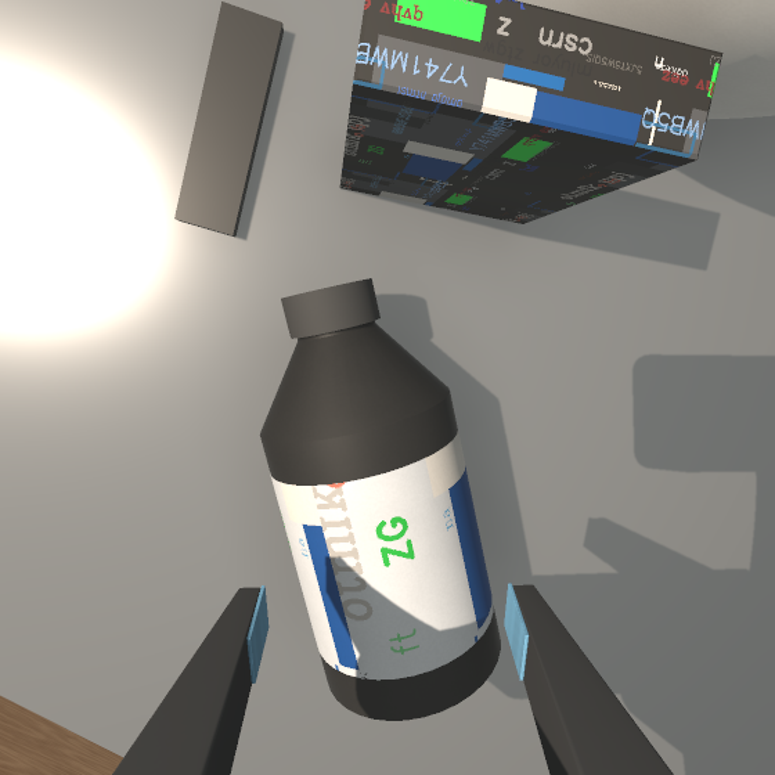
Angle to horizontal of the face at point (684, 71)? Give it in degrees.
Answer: Roughly 0 deg.
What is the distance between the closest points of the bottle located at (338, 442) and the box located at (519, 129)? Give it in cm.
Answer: Roughly 3cm.
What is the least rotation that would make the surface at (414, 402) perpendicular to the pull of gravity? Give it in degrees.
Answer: Roughly 49 deg.
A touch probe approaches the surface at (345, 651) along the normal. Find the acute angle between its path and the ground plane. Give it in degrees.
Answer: Roughly 50 deg.
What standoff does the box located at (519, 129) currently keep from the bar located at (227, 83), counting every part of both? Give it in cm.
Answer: Roughly 3cm.
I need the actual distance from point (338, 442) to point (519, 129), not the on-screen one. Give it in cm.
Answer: Roughly 9cm.
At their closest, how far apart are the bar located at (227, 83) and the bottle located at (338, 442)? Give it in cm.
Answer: Roughly 3cm.
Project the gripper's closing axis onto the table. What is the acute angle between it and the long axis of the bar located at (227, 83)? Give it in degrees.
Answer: Roughly 74 deg.
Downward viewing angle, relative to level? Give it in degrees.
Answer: Roughly 79 deg.
